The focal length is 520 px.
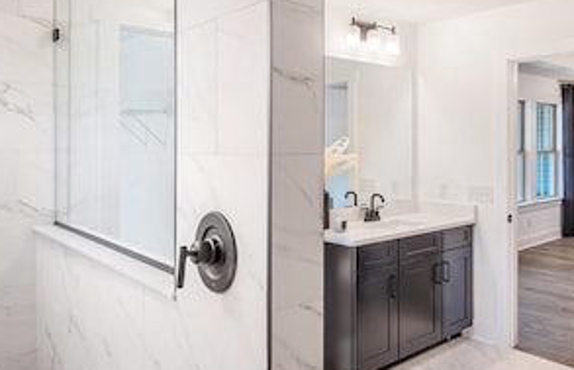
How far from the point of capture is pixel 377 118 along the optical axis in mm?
4109

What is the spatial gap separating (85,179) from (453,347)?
2782 mm

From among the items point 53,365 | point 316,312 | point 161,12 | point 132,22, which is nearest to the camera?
point 316,312

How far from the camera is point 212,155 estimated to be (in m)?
1.26

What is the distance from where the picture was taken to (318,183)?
1.13m

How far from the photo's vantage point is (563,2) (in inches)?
128

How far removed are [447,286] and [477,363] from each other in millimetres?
560

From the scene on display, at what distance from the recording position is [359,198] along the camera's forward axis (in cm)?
399

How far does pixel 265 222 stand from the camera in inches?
41.9

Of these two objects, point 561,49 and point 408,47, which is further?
point 408,47

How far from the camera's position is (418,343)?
3536mm

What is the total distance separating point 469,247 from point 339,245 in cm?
128

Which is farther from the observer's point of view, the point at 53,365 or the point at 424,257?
the point at 424,257

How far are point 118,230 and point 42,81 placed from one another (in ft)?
3.52

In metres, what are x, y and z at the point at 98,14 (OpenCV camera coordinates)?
(-0.77, -0.73, 2.33)

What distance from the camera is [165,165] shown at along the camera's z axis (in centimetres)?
165

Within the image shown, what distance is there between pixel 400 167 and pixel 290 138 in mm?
3299

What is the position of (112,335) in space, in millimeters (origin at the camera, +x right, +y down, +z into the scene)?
(-562, 502, 1854)

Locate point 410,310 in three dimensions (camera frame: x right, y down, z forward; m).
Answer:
(0.86, 0.86, 3.47)

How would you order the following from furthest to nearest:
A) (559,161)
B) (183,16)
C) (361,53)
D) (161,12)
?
(559,161) → (361,53) → (161,12) → (183,16)

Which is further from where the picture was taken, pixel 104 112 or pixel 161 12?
pixel 104 112

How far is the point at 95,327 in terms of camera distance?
2.00m

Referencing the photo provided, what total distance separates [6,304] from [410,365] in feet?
7.84
